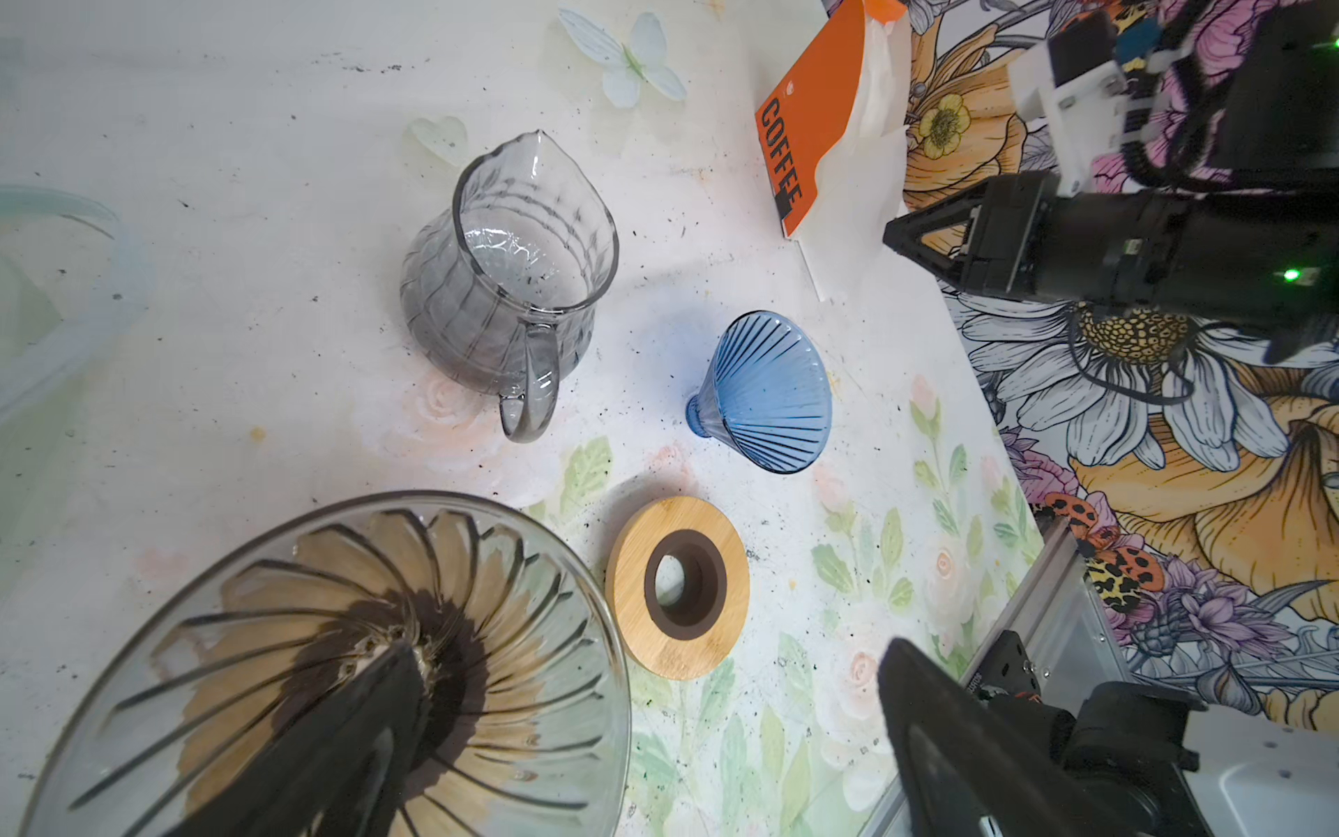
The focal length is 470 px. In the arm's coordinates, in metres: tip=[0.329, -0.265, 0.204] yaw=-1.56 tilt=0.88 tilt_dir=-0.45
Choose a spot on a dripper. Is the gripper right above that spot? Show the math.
Dripper: pixel (522, 593)
Going straight down, the gripper lands at: (578, 643)
Offset right in the picture ≈ -0.013 m
Offset up in the picture ≈ 0.011 m
Picture right, in the arm's axes = (cos(yaw), sin(yaw)) = (cos(-1.56), sin(-1.56)) = (0.011, -1.000)
Picture up, in the arm's axes = (-sin(yaw), cos(yaw)) = (1.000, 0.011)
Move = offset right · picture right + offset up · picture up = -0.013 · (0.011, -1.000) + 0.011 · (1.000, 0.011) = (0.011, 0.013) m
New position = tip + move = (0.329, -0.265) + (0.011, 0.013) = (0.340, -0.252) m
Distance to move = √(0.011² + 0.013²) = 0.017 m
Lined up (within 0.02 m)? 0.017 < 0.02, so yes
